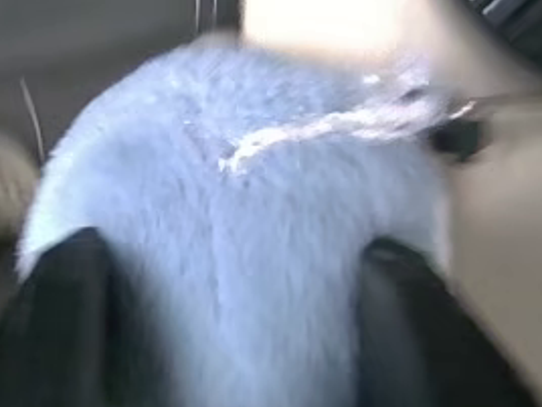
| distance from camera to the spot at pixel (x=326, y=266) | 4.6 in |
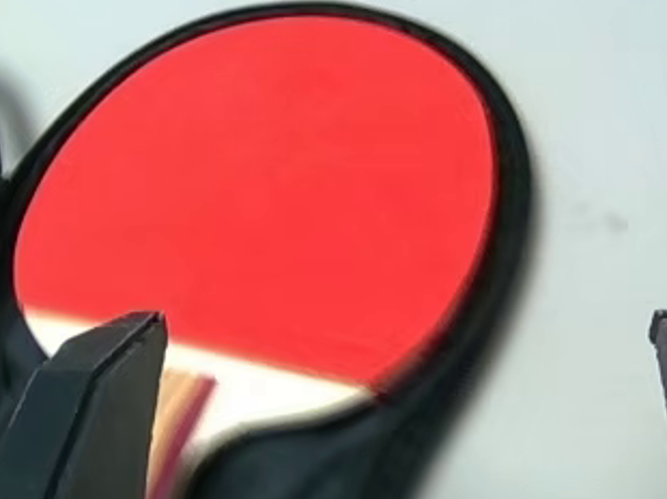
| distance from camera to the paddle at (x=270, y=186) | 10.1 in |
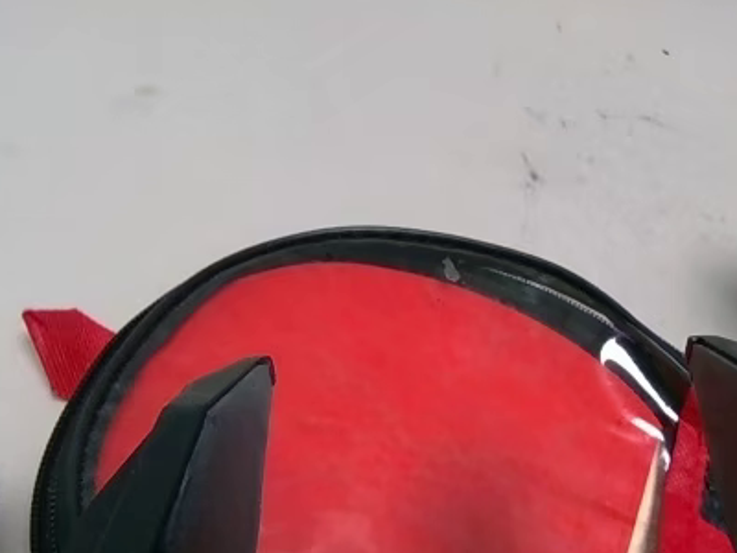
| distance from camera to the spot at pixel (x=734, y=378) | 4.1 in |
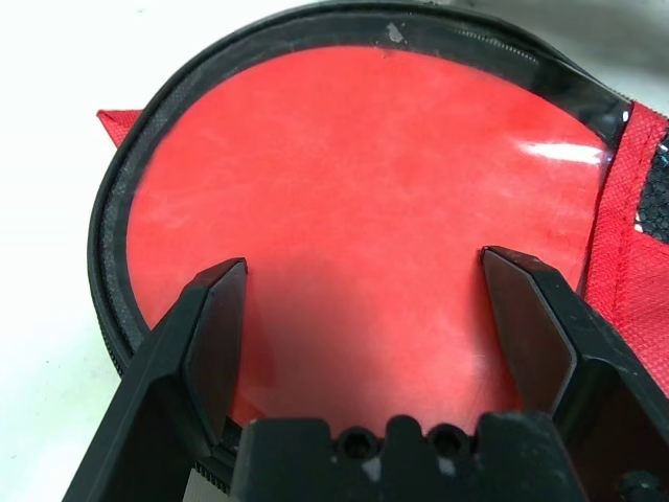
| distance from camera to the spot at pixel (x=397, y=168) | 5.4 in |
